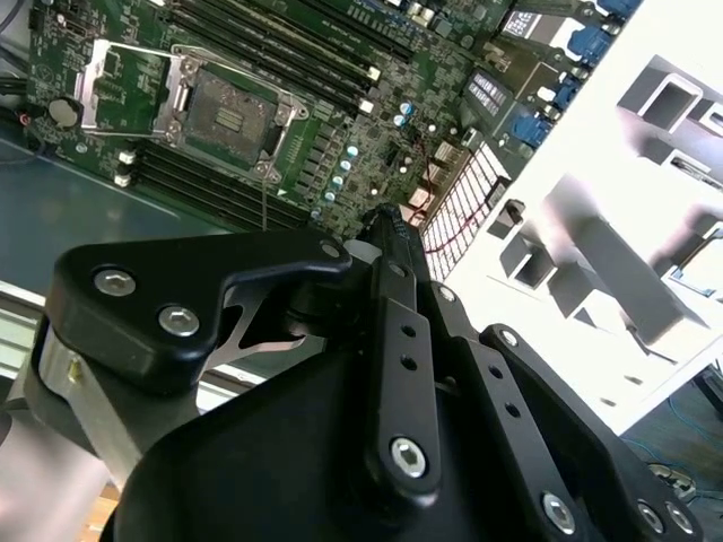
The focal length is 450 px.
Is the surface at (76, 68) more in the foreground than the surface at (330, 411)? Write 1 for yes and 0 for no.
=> 0
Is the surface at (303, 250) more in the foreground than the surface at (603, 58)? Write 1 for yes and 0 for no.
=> 1
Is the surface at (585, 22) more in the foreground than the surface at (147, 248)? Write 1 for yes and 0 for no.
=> 0
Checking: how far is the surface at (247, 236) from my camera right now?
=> 4.2 inches
